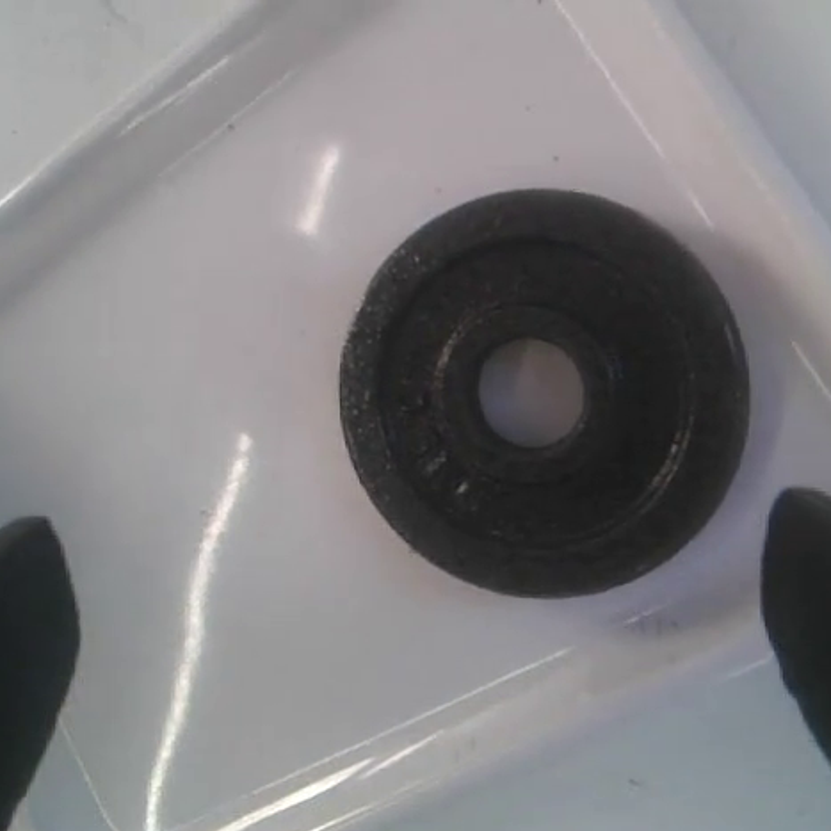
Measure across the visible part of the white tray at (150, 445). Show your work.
Real size ≈ 21.2 cm
Edge pixels: (203, 44), (557, 746)
Apparent size = √((557 - 203)² + (746 - 44)²) = 786 px
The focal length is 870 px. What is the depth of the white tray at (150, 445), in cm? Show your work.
Distance from the camera = focal length · real size / apparent size = 870 · 21.2 / 786 = 23.5 cm
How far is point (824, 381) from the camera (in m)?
0.197
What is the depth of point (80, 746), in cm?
25.6
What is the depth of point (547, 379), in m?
0.207
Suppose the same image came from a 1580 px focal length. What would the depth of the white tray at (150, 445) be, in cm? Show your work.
Distance from the camera = focal length · real size / apparent size = 1580 · 21.2 / 786 = 42.6 cm
